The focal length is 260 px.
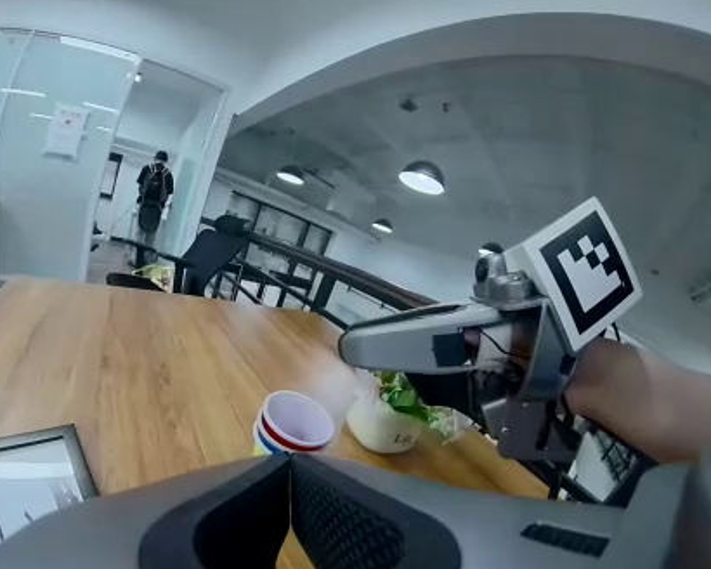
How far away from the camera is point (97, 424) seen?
17.1 cm

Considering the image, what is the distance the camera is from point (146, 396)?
0.252 m

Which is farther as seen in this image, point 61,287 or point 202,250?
point 202,250

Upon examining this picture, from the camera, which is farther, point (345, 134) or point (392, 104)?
point (345, 134)

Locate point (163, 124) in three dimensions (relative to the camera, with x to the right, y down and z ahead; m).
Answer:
(-2.952, -2.866, 3.375)

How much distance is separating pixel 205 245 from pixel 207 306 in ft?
4.436

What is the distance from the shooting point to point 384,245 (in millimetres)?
6311

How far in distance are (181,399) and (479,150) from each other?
4422 millimetres

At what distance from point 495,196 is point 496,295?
5.261m

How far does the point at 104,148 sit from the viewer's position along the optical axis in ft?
5.346

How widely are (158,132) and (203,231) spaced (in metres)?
3.292

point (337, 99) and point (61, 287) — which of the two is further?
point (337, 99)

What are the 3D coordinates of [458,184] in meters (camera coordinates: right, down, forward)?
(1.878, -1.792, 4.753)

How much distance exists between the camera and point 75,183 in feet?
4.920

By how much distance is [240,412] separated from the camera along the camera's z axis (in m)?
0.321

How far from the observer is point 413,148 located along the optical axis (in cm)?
421.5

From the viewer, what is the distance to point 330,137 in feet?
15.271

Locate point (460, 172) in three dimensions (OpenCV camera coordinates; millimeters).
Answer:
(1779, -1863, 4376)

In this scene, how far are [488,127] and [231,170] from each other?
4.388m

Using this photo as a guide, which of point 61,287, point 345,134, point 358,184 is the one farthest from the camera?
point 358,184

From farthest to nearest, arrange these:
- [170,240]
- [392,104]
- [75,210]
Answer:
[392,104]
[170,240]
[75,210]

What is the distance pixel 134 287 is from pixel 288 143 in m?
4.815

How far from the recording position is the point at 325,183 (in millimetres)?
5524
